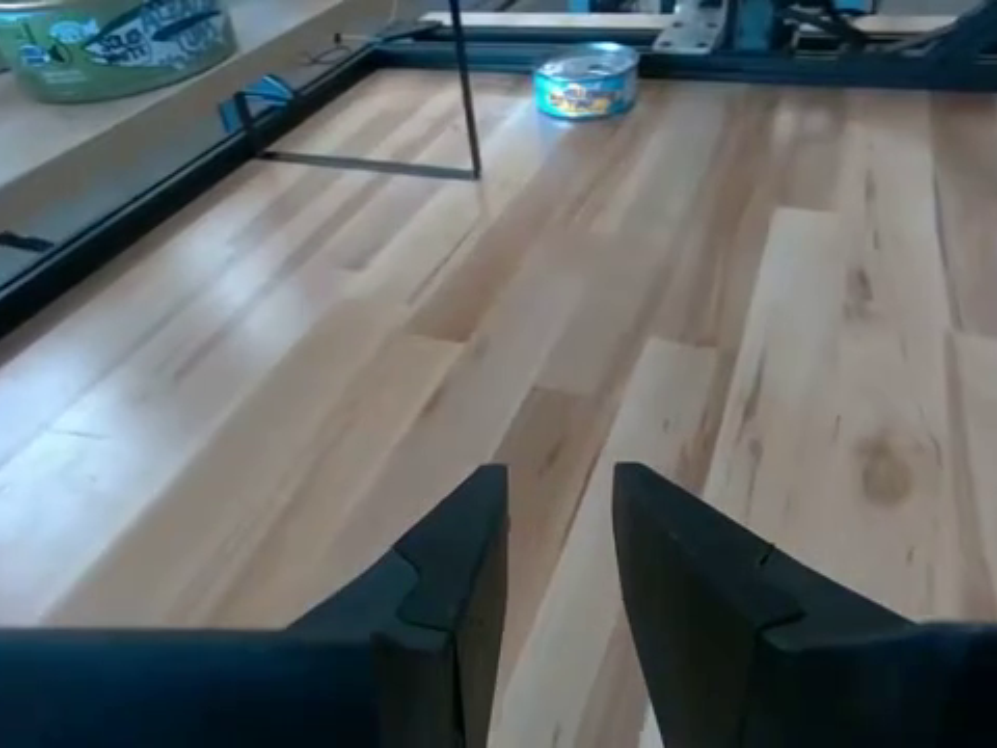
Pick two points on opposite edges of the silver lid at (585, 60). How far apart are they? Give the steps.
Real span ≈ 7.5 cm
Edges: (542, 64), (635, 57)
Apparent span = √((635 - 542)² + (64 - 57)²) = 93 px
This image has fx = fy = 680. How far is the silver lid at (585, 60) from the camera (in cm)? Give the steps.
Distance from the camera = focal length · real span / apparent span = 680 · 7.5 / 93 = 54.8 cm
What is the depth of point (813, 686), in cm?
5.1
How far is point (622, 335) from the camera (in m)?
0.341
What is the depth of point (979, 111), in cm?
48.1
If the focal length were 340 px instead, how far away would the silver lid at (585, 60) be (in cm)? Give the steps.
Distance from the camera = focal length · real span / apparent span = 340 · 7.5 / 93 = 27.4 cm
